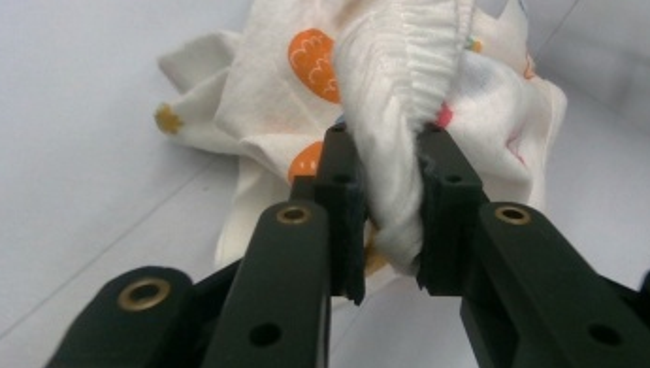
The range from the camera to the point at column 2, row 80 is 0.192 metres.
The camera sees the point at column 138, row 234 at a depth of 0.164 metres.
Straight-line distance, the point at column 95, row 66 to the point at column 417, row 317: 0.189 metres.
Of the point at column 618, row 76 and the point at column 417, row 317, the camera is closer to the point at column 417, row 317.
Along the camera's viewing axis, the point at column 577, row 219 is 0.203 metres out.
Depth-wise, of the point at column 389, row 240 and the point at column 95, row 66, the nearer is the point at column 389, row 240.
